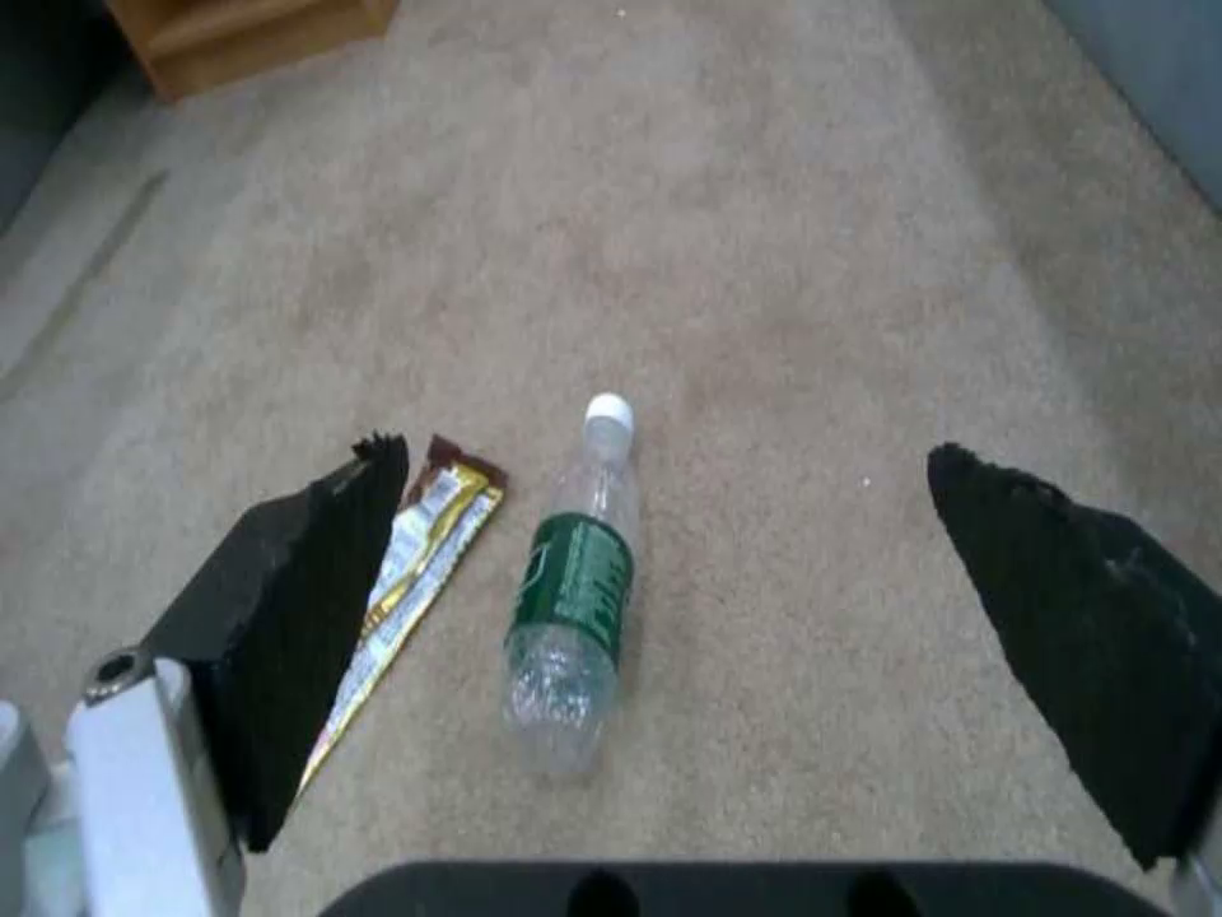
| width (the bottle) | 2.1 inches |
